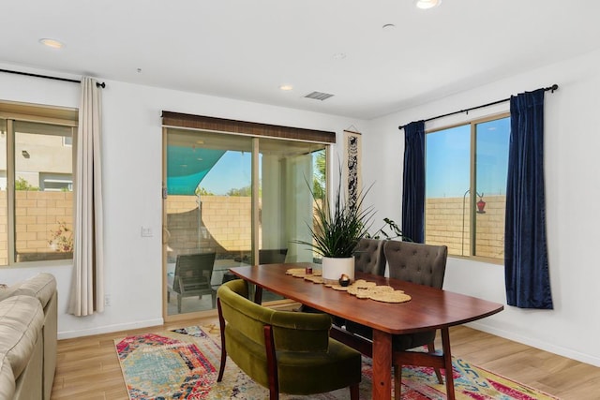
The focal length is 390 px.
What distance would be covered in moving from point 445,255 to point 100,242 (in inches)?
126

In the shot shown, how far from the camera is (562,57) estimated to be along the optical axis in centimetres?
342

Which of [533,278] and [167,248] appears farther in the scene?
[167,248]

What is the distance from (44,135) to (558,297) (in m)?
5.16

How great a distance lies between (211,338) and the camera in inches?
149

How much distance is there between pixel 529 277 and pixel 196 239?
3.50 m

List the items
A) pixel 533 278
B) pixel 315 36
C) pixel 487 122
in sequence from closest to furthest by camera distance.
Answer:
pixel 315 36
pixel 533 278
pixel 487 122

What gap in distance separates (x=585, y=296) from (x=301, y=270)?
2.43 m

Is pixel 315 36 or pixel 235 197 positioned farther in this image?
pixel 235 197

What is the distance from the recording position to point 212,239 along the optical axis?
471cm

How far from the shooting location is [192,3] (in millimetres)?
2520

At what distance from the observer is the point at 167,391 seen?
2.71 metres

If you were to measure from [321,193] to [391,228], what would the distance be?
1.08 m

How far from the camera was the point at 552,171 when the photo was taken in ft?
11.7

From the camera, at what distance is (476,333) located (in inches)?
160

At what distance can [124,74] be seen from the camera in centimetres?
388

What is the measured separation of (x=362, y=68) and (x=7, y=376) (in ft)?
11.2

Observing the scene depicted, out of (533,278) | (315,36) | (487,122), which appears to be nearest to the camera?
(315,36)

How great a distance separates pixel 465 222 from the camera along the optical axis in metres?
4.49

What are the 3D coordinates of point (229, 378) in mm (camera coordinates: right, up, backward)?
(-524, -1325, -2877)

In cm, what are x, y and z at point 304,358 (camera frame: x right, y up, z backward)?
(2, -83, -204)

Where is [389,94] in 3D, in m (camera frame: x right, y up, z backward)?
(1.05, 1.24, -4.54)
